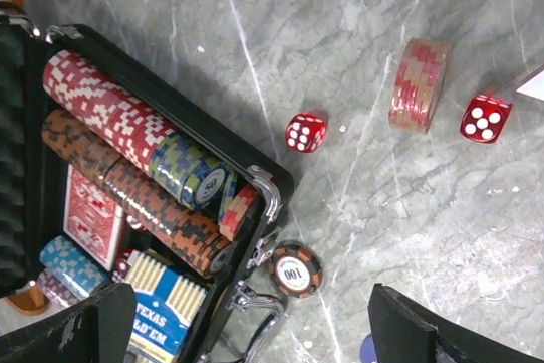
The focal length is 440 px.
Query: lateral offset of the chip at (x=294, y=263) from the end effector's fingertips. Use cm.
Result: The side-to-side move that centers the gripper on the chip at (x=294, y=263) is 2.3 cm to the right.
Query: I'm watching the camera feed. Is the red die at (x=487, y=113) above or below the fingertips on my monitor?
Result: In the image, the red die at (x=487, y=113) is above the fingertips.
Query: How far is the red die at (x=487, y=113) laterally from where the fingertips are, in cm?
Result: Measured left/right from the fingertips, the red die at (x=487, y=113) sits 10.3 cm to the right.
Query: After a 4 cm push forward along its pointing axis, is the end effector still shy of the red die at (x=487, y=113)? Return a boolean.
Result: true
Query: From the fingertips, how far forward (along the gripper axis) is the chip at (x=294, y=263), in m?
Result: The fingertips would draw level with the chip at (x=294, y=263) after a forward move of 0.102 m.
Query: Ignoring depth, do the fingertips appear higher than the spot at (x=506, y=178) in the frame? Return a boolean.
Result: False.
